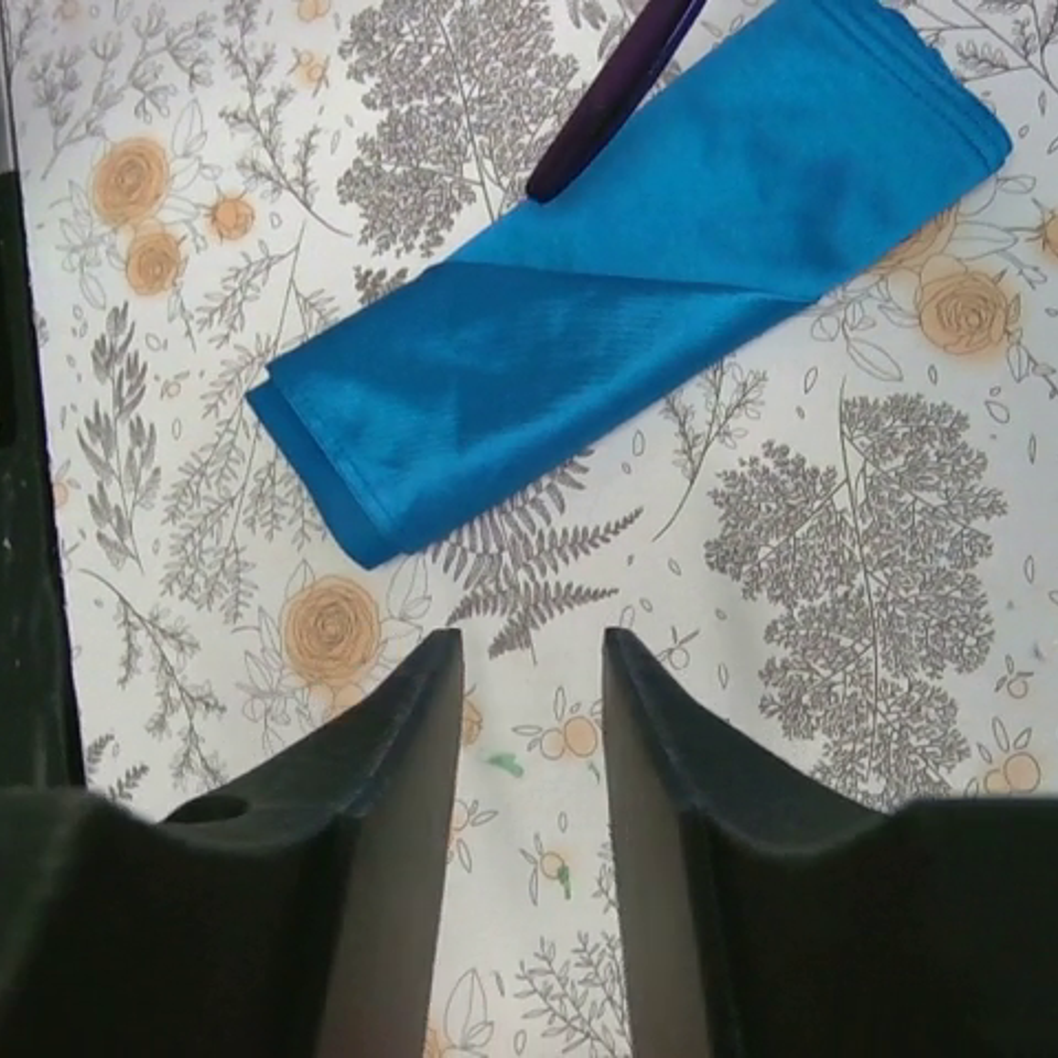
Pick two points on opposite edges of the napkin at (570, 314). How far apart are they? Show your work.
Real span ~ 24.6 cm
Opposite edges: (314, 497), (935, 54)
Span in the image = sqrt((935 - 314)**2 + (497 - 54)**2) = 763 px
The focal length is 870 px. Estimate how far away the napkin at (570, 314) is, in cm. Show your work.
Distance from the camera = focal length * real span / span in the image = 870 * 24.6 / 763 = 28.0 cm
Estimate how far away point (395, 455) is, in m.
0.287
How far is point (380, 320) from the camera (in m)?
0.297
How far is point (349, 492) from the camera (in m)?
0.289
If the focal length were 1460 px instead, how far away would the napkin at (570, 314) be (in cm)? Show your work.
Distance from the camera = focal length * real span / span in the image = 1460 * 24.6 / 763 = 47.1 cm
